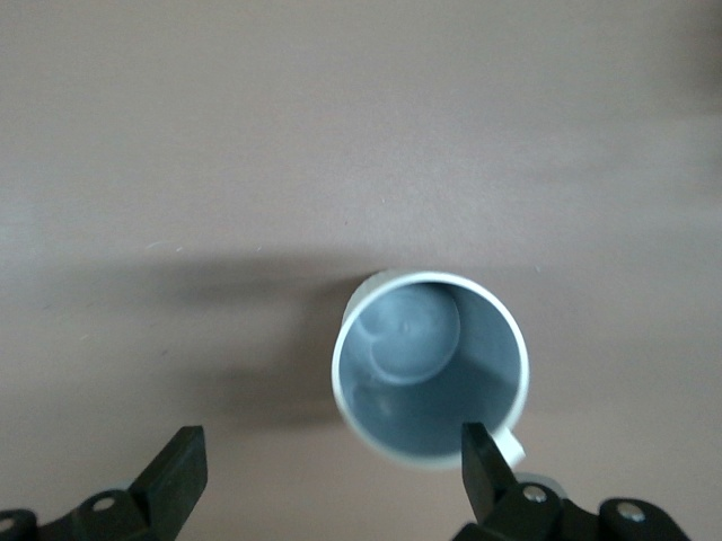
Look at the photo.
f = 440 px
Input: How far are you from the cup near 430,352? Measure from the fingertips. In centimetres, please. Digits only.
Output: 12.5
